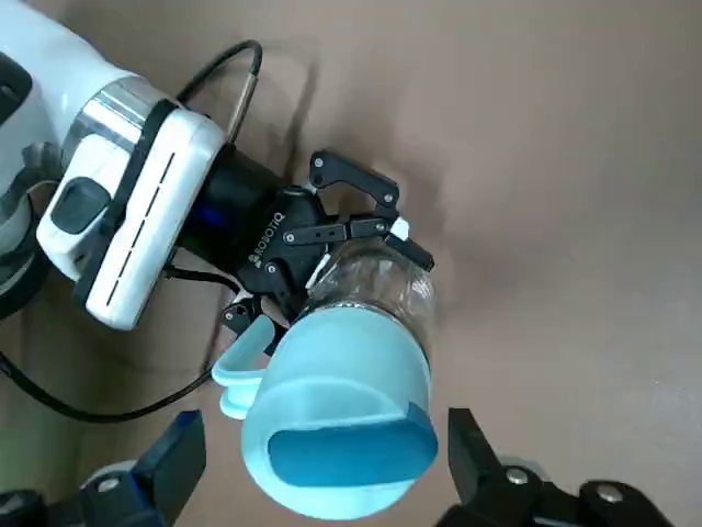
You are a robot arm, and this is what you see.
> What depth would a depth sensor at the camera report for the light-blue lid (meters)? A rough figure will do.
Roughly 0.13 m.
